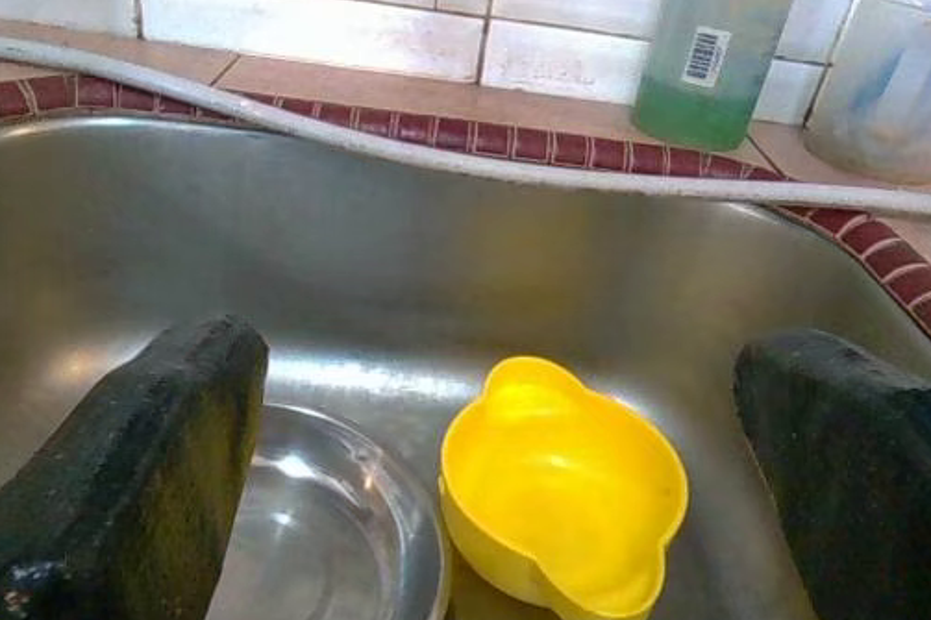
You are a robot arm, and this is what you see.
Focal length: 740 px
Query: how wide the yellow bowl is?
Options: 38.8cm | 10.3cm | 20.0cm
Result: 10.3cm
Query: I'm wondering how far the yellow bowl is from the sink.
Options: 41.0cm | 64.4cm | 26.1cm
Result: 26.1cm
